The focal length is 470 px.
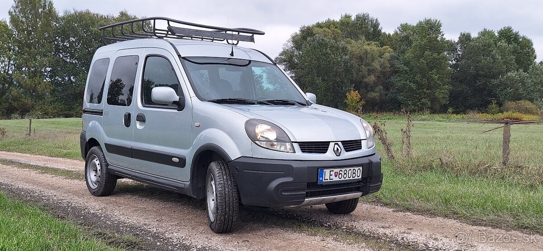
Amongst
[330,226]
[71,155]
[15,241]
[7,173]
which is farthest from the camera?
[71,155]

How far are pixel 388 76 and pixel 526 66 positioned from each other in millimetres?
22877

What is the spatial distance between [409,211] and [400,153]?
335 cm

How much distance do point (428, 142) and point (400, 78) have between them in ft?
164

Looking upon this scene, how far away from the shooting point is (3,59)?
58906mm

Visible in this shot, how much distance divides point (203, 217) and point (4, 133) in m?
16.1

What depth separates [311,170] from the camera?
4.41m

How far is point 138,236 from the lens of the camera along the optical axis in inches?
184

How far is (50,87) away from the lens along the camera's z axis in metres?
59.6

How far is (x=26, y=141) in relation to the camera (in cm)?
1633

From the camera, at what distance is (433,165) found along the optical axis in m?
8.14

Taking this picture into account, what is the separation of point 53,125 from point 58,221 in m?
29.3

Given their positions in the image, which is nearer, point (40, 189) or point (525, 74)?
point (40, 189)

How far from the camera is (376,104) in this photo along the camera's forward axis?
63375mm

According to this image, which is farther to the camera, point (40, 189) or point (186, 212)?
point (40, 189)

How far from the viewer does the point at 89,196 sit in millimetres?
6883

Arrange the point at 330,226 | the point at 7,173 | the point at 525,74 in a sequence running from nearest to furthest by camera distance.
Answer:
the point at 330,226 < the point at 7,173 < the point at 525,74

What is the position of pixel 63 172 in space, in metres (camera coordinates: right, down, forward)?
(-4.02, 0.91, 9.16)

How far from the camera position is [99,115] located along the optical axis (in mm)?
6898

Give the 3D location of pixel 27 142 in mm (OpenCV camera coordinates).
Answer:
(-8196, 570, 15930)

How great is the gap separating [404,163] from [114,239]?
5.42 m

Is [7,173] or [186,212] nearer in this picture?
[186,212]

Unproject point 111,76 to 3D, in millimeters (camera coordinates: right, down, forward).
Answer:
(-2280, -702, 6781)
